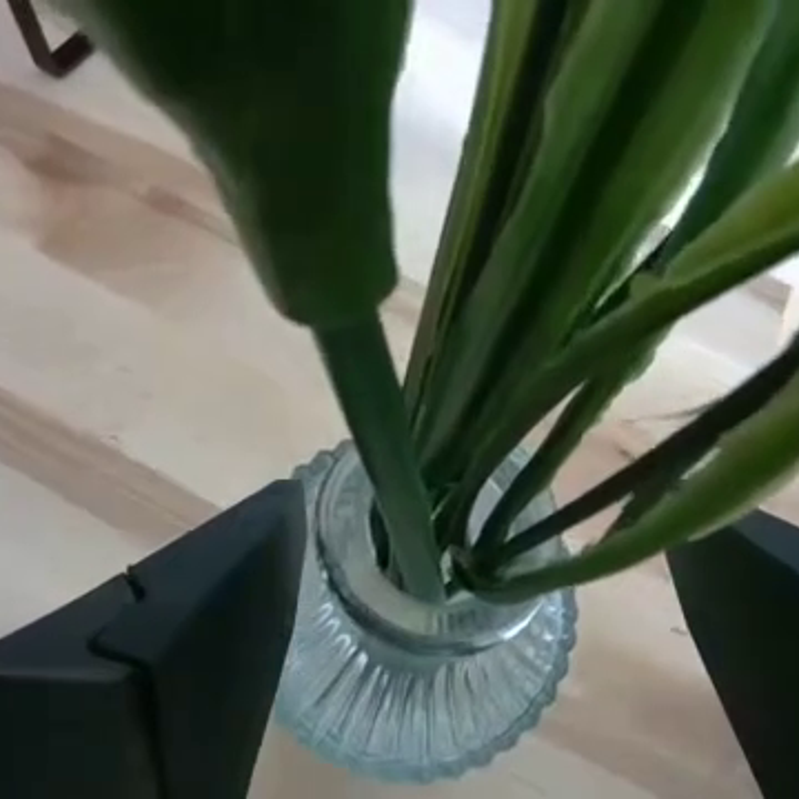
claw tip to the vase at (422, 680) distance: 3.4 centimetres.
